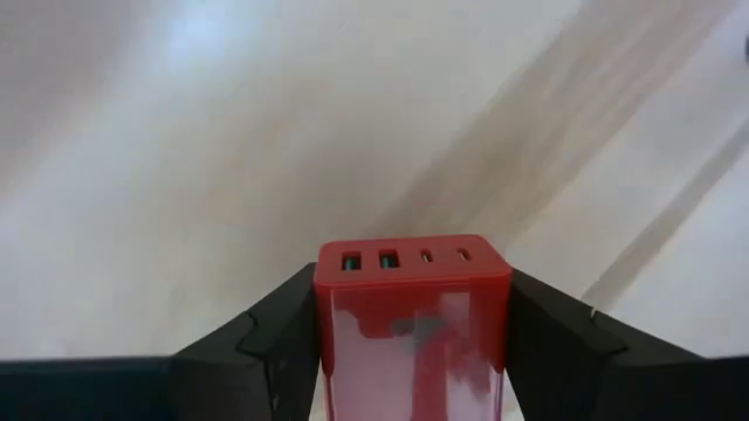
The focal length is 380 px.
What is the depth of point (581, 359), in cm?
6.4
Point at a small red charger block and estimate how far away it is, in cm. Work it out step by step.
Location: (412, 292)
Edge pixels: (322, 328), (506, 328)
Span in pixels = 506 - 322 = 184 px
Actual span ≈ 4.3 cm
Distance = focal length * actual span / span in pixels = 380 * 4.3 / 184 = 8.9 cm
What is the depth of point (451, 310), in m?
0.086
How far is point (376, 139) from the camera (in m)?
0.132
